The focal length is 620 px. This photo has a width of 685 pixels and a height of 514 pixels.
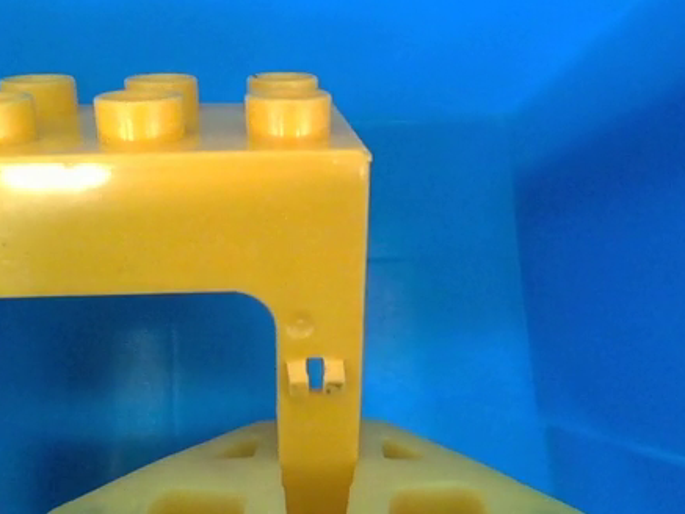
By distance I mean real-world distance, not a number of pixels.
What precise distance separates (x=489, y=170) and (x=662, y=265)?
5.0cm

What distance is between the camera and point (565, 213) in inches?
5.26

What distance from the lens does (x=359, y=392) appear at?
0.073 meters

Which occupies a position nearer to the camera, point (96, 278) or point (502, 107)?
point (96, 278)

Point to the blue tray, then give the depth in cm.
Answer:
(613,243), 12.0 cm

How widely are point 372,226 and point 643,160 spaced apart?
0.192 ft

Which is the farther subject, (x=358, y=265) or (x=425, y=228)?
(x=425, y=228)

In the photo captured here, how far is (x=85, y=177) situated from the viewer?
0.193 ft

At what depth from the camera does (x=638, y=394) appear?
117 millimetres

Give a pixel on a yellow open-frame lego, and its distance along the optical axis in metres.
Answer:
[113, 210], 0.061 metres

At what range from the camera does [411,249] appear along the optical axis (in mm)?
146

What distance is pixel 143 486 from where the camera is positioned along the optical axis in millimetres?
70

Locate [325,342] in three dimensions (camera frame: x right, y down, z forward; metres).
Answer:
(-0.002, 0.009, 0.070)

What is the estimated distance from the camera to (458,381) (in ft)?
0.473

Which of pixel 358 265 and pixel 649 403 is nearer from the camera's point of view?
pixel 358 265

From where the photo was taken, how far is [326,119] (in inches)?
2.59

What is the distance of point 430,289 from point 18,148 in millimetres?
103

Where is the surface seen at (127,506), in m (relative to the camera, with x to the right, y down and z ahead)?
(-0.023, 0.027, 0.066)
